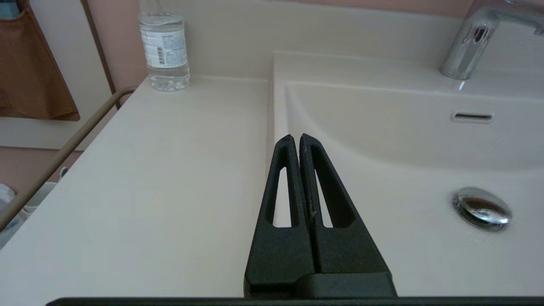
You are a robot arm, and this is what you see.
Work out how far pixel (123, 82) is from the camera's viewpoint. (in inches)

Approx. 22.3 in.

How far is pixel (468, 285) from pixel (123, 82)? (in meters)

Approx. 0.663 m.

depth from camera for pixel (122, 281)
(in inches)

Approx. 9.2 in.

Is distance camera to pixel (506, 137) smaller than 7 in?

Nope.

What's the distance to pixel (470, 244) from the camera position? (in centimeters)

Approx. 36.0 cm.

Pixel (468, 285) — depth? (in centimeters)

Approx. 31.5 cm.

